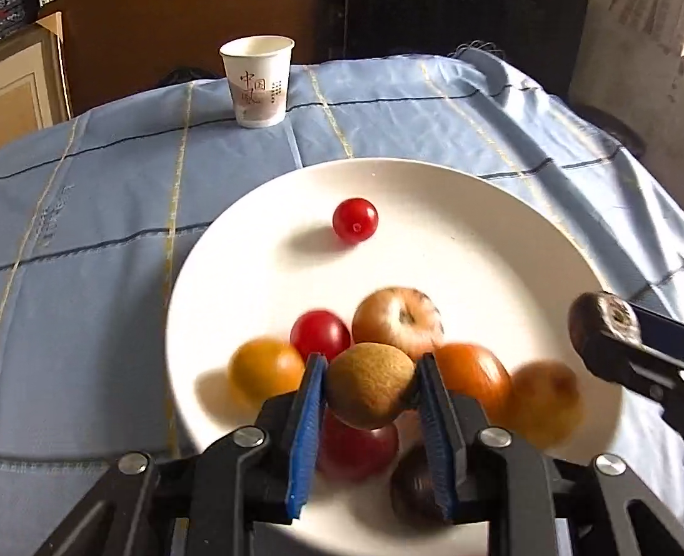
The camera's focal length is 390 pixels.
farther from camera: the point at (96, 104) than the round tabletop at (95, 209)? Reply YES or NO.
YES
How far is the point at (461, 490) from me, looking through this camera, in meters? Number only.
0.066
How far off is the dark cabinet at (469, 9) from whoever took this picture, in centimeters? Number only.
96.2
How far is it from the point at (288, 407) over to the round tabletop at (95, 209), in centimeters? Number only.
29.0
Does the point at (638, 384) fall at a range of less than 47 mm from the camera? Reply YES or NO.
NO
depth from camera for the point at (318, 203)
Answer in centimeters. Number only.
26.2
